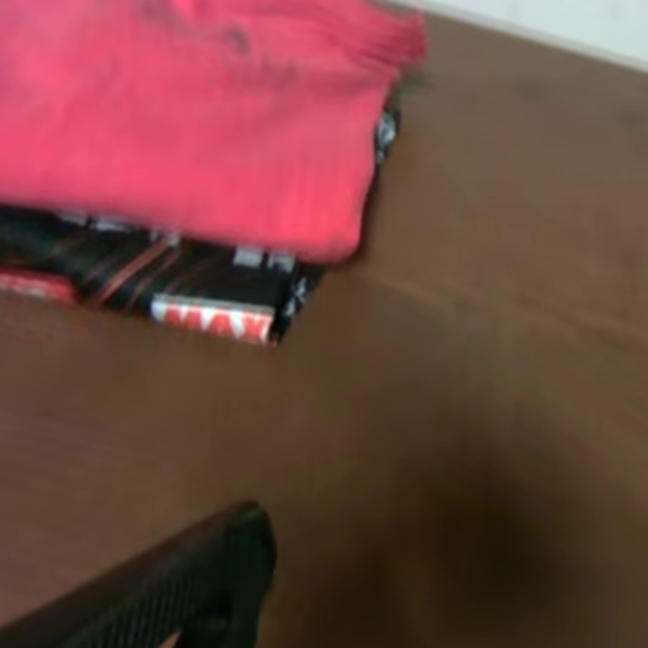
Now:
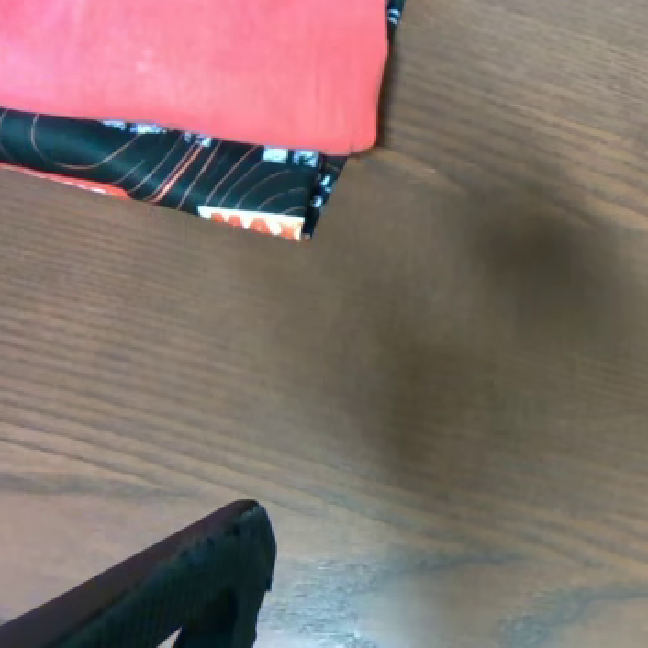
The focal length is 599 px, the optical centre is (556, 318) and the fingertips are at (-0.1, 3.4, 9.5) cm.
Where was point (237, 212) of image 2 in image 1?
[198, 304]
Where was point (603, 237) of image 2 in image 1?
[599, 345]
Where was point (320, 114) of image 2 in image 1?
[302, 213]
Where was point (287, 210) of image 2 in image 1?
[255, 303]
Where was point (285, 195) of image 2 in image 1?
[255, 293]
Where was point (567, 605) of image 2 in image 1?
out of view
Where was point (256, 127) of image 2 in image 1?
[230, 222]
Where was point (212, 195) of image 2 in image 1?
[170, 290]
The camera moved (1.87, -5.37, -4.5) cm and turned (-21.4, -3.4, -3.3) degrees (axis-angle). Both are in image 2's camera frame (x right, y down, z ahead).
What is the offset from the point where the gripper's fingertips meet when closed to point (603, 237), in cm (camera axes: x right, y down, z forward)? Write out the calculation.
Match in image 1: (599, 345)
Lens distortion: small
Without the rotation = (599, 345) rotated by (21.4, 3.4, 3.3) degrees = (644, 117)
Disparity in y = 117 - 237 = -120 px
Pixels from centre = 117 - 318 = -201 px
Depth = (focal length * move down - pixels from centre * move ahead) / disparity = (599 * (-5.37) - (-201) * (-4.5)) / (-120) = (-3216.63 - 904.5) / (-120) = -4121.13 / (-120) = 34.3 cm
Right of the camera = (x - centre x) * depth / focal length = (603 - 556) * 34.3 / 599 = 2.7 cm
Down from the camera = (y - centre y) * depth / focal length = (237 - 318) * 34.3 / 599 = -4.6 cm
Offset = (right, down, depth) - fingertips = (2.7, -4.6, 34.3) - (-0.1, 3.4, 9.5) = (2.8, -8.0, 24.8) cm
Between the fingers? no
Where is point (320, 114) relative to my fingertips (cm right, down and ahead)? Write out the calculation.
Match in image 1: (302, 213)
Lens distortion: small
Without the rotation = (302, 213) rotated by (21.4, 3.4, 3.3) degrees = (322, -57)
Disparity in y = -57 - 114 = -171 px
Pixels from centre = -57 - 318 = -375 px
Depth = (focal length * move down - pixels from centre * move ahead) / disparity = (599 * (-5.37) - (-375) * (-4.5)) / (-171) = (-3216.63 - 1687.5) / (-171) = -4904.13 / (-171) = 28.7 cm
Right of the camera ≈ -11.4 cm
Down from the camera ≈ -9.9 cm
Offset = (right, down, depth) - fingertips = (-11.4, -9.9, 28.7) - (-0.1, 3.4, 9.5) = (-11.3, -13.3, 19.2) cm
Between the fingers? no
